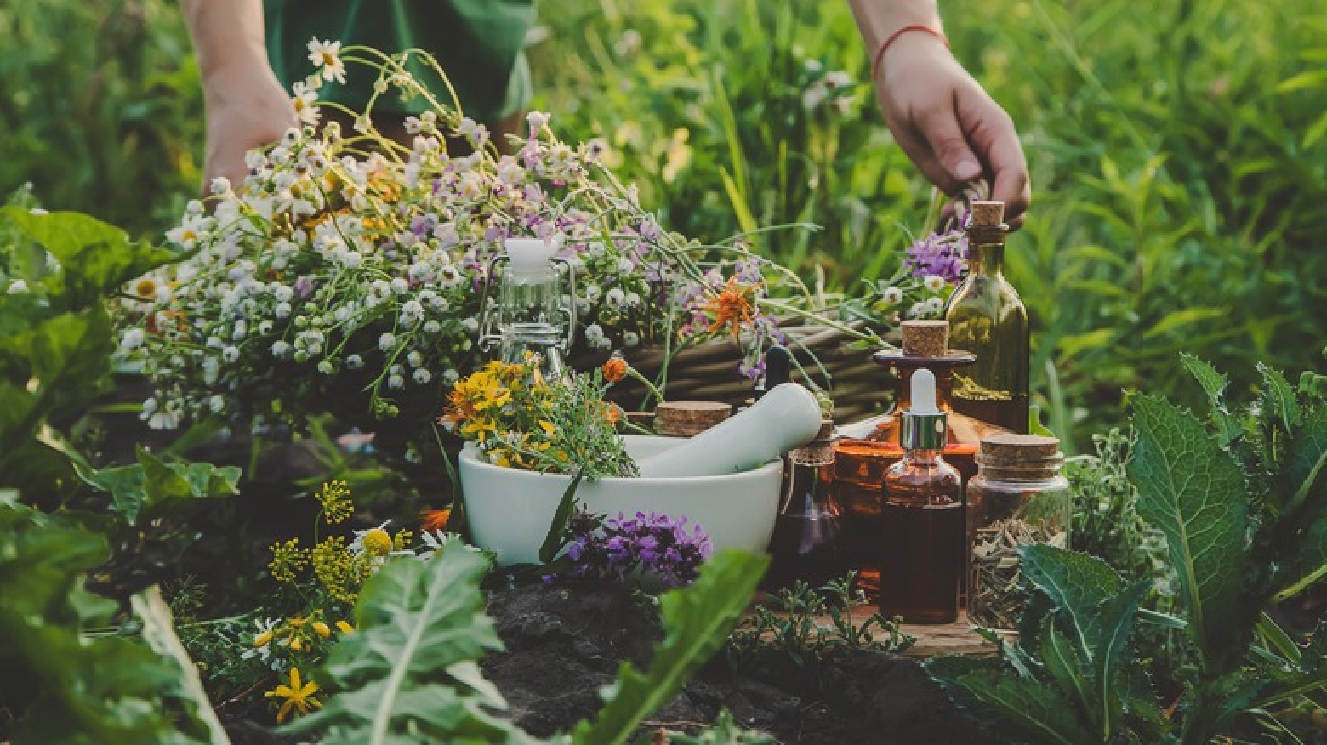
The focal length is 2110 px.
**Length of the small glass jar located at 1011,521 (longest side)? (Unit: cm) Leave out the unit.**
8.2

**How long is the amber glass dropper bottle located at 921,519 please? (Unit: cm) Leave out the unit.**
10.5

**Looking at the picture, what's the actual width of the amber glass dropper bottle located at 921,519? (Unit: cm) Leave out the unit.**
3.4

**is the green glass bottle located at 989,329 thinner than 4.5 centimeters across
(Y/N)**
Y.

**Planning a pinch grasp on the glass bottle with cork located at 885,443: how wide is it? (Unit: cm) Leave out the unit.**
6.0

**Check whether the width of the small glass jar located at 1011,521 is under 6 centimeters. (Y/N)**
Y.

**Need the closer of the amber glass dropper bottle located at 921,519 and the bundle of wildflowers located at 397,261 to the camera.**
amber glass dropper bottle

